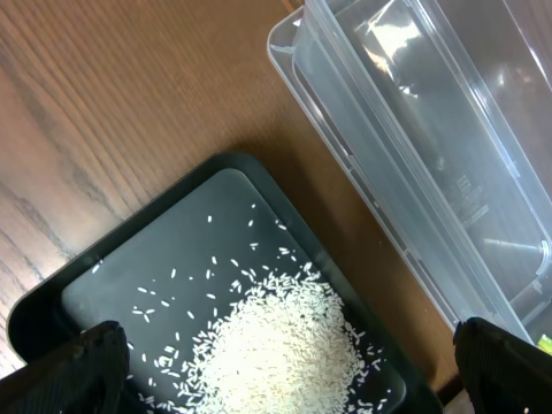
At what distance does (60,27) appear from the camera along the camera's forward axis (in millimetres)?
257

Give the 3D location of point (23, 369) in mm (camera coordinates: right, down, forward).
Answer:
(-46, 30, 69)

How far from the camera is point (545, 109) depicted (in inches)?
12.89

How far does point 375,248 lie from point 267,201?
0.10m

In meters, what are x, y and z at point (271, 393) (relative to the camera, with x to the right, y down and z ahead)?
(-0.003, 0.147, 0.293)

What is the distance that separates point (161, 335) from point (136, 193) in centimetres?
10.5

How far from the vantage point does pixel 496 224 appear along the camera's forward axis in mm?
320

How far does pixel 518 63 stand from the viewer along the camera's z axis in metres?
0.32

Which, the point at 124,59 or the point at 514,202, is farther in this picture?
the point at 514,202

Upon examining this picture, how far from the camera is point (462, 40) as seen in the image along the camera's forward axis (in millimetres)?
307

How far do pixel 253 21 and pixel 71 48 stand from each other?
0.13 meters

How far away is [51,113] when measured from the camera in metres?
0.26

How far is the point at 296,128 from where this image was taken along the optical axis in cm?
28.7

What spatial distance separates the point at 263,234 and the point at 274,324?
0.07 metres

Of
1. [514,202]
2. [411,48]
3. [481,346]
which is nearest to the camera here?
[481,346]

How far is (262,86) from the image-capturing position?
282 millimetres

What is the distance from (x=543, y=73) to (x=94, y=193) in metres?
0.39

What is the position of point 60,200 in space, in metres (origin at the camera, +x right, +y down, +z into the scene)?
(-0.149, -0.004, 0.263)

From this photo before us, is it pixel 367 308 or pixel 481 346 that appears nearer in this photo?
pixel 481 346

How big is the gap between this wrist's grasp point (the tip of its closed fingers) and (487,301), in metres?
0.19

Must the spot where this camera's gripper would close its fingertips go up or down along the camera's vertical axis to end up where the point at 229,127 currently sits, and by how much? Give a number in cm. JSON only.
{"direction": "up", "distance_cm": 9.3}

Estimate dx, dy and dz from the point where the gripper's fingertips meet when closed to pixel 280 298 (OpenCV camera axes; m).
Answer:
(0.001, 0.037, 0.196)

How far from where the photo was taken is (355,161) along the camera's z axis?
0.29 metres

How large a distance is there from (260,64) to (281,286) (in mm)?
170

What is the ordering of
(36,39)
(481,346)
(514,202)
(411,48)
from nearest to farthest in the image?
1. (481,346)
2. (36,39)
3. (411,48)
4. (514,202)

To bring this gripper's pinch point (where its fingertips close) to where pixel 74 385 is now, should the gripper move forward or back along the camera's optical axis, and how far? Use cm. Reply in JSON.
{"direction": "back", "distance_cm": 2.0}
